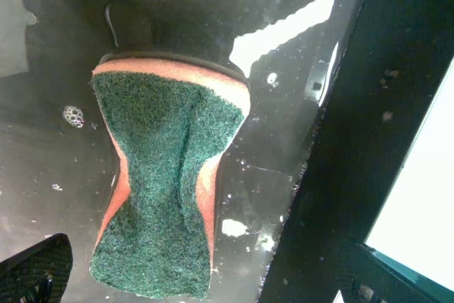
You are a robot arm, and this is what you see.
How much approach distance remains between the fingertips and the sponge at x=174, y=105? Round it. Roughly 1 cm.
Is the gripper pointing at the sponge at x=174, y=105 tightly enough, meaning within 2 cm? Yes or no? No.
